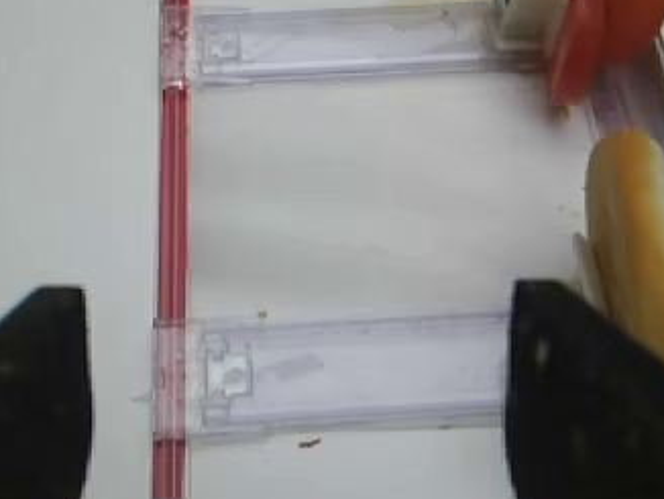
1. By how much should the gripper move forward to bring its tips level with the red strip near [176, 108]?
~0.262 m.
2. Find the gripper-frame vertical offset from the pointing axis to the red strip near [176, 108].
Down 0.066 m.
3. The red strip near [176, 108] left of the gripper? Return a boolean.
True
